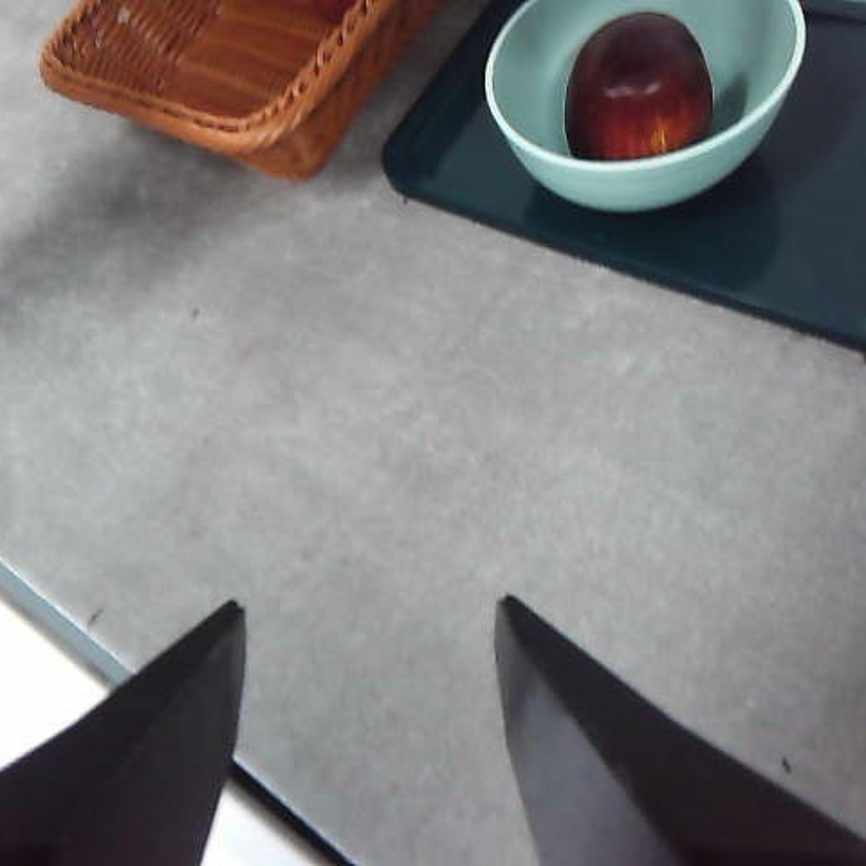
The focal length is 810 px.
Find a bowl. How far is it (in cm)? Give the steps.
Pixel: (641, 183)
Opposite edges: (489, 105), (780, 105)
Size in the image = 780 - 489 = 291 px
Physical size ~ 10.6 cm
Depth = focal length * physical size / size in the image = 810 * 10.6 / 291 = 29.5 cm
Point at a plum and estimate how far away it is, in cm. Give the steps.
Pixel: (639, 85)
Opposite edges: (567, 86), (709, 86)
Size in the image = 709 - 567 = 142 px
Physical size ~ 5.5 cm
Depth = focal length * physical size / size in the image = 810 * 5.5 / 142 = 31.4 cm
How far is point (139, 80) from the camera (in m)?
0.484
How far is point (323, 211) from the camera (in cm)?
42.2
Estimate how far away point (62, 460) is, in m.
0.407
